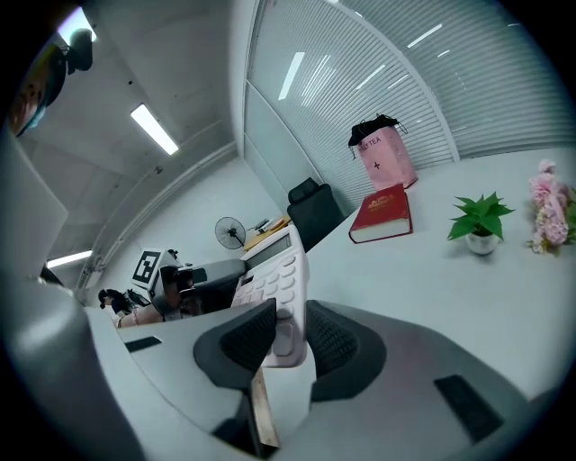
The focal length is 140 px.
From this vantage point, how far off is the spot at pixel (247, 297)?
[a] 1.4 feet [b] 0.8 feet [c] 0.3 feet [d] 0.5 feet
Answer:
d
From where this photo was taken, how far away is the spot at pixel (253, 207)?
[a] 11.6 feet [b] 22.3 feet
Answer:
a
i need the depth for the calculator located at (274, 284)
[a] 0.4 feet [b] 0.2 feet
Answer:
a
Give me the range from the camera to the spot at pixel (384, 229).
[a] 1.1 feet [b] 0.5 feet
Answer:
a
For this image, determine the depth of the spot at pixel (193, 197).
[a] 10.4 feet [b] 15.0 feet
Answer:
a
I want to know how far the spot at pixel (319, 170) is from the camera.
[a] 4.4 feet [b] 1.2 feet [c] 1.8 feet [d] 2.9 feet
Answer:
a
How far back from the lens is the spot at pixel (252, 158)?
[a] 14.0 feet [b] 9.2 feet
Answer:
b
Can you tell how far the spot at pixel (269, 204) is from the camera?
[a] 45.9 feet [b] 23.4 feet [c] 11.9 feet
Answer:
c
